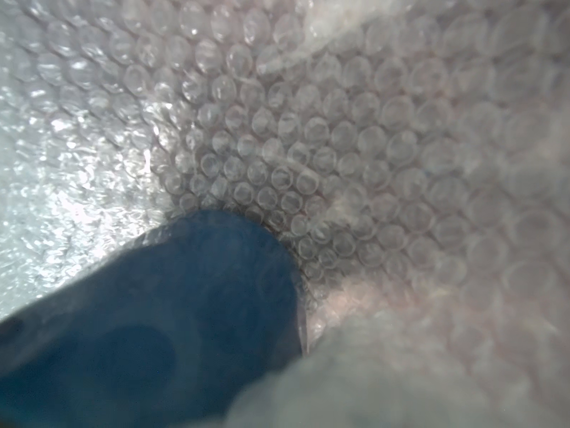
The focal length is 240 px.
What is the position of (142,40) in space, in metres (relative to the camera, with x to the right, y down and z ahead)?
(-0.056, -0.064, 0.090)

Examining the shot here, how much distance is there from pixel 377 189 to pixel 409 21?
52mm

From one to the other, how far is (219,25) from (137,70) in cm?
3.9

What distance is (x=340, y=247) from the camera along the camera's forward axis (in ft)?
0.359

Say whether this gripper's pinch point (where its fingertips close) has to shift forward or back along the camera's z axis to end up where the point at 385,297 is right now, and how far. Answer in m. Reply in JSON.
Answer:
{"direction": "forward", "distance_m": 0.019}

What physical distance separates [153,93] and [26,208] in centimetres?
10.6

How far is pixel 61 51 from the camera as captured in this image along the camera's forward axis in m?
0.096

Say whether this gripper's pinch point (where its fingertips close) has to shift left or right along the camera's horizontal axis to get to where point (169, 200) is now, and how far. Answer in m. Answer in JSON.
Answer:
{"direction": "left", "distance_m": 0.051}

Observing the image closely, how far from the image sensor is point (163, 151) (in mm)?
105

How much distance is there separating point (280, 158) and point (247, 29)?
4.4cm

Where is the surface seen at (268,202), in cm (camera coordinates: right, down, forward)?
(-0.8, -0.5, 10.7)

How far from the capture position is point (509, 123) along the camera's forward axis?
3.36 inches

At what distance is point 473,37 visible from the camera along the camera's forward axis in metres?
0.079

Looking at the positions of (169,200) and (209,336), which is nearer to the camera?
(209,336)

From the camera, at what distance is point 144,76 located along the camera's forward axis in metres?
0.095

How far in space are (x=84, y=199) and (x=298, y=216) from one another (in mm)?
112

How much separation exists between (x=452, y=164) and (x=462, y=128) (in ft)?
0.039

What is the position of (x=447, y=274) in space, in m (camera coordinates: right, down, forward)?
(0.069, 0.024, 0.107)

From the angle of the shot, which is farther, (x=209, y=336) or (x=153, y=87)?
(x=153, y=87)

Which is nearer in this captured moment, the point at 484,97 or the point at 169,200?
the point at 484,97

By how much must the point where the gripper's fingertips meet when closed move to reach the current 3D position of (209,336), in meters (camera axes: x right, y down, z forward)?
(-0.016, -0.017, -0.028)

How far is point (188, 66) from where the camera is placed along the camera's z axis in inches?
3.61

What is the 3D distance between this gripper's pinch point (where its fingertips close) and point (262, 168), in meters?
0.068

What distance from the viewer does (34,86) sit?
4.03 inches

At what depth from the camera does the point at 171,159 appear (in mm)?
106
